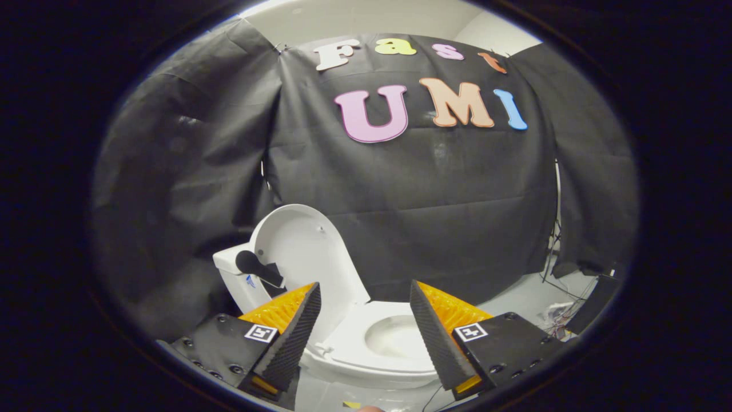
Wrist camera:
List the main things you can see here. There is a white toilet, a black cloth backdrop, colourful letters, a pale floor and two gripper fingers.
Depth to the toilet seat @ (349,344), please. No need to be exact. About 35 centimetres.
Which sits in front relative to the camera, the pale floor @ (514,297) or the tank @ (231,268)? The tank, I think.
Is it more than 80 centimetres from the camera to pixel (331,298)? no
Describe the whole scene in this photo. A wide, round fisheye view shows a white toilet with its lid raised, standing in front of black cloth. Colourful letters spelling "Fast UMI" are fixed to the cloth. Two black and orange gripper fingers reach in from the bottom of the view.
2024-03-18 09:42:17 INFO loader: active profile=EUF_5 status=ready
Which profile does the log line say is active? The active profile is EUF_5.
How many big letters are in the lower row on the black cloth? Three letters
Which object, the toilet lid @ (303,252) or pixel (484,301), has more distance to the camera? I'd go with pixel (484,301).
